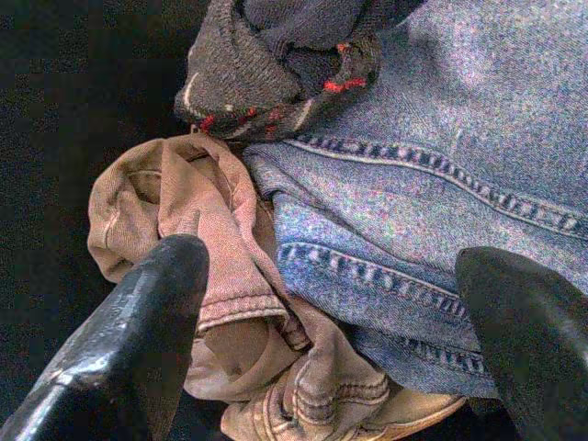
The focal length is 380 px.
**Question:** What's the z-distance of the tan garment at <221, 277> from the camera?
**Answer:** Around 13.9cm

**Question:** If I'm looking through this camera, how far away is the spot at pixel <299, 365>?
**Answer:** Around 14.8cm

**Question:** Which is farther away in this picture, the spot at pixel <173, 396> or the spot at pixel <174, 173>?
**Answer:** The spot at pixel <174, 173>

**Question:** Between the spot at pixel <139, 236> and the tan garment at <221, 277>, what's the distance?
**Answer:** Around 4.2cm

